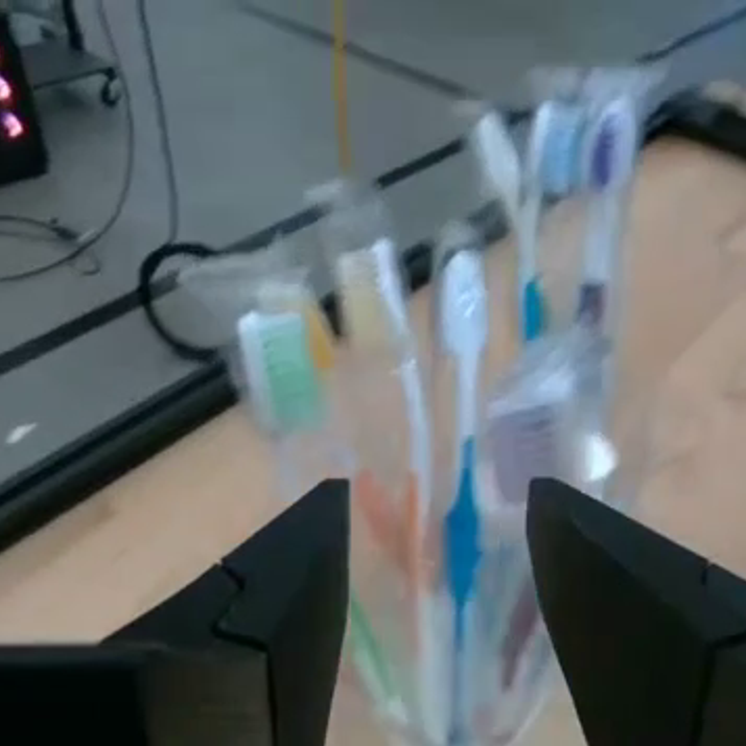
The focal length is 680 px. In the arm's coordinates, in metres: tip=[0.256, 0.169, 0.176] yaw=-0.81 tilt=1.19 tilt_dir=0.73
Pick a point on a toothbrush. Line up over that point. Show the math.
Toothbrush: at (462, 565)
Where the gripper would land: below the image
Gap right in the image: about 0.022 m
Gap up in the image: about 0.049 m
Image right, in the arm's axes = (cos(yaw), sin(yaw)) = (cos(-0.81), sin(-0.81)) = (0.689, -0.724)
Image up, in the arm's axes = (-sin(yaw), cos(yaw)) = (0.724, 0.689)
Move = gap right * image right + gap up * image up = 0.022 * (0.689, -0.724) + 0.049 * (0.724, 0.689) = (0.051, 0.018) m
Target = tip + move = (0.256, 0.169) + (0.051, 0.018) = (0.307, 0.187) m
Distance to move = sqrt(0.051^2 + 0.018^2) = 0.054 m
Lined up before the move (within 0.02 m)? 0.054 >= 0.02, so no
